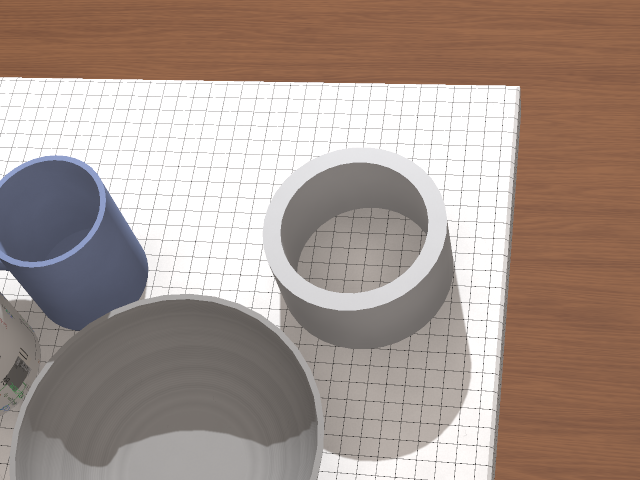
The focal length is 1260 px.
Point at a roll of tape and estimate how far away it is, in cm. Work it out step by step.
Position in the image: (336, 196)
Endpoints: (329, 152), (392, 343)
Span in pixels = sqrt((392 - 329)^2 + (343 - 152)^2) = 201 px
True span: about 10.5 cm
Distance = focal length * true span / span in pixels = 1260 * 10.5 / 201 = 65.8 cm
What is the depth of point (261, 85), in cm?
75.3
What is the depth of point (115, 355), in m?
0.654
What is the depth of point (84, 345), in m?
0.643
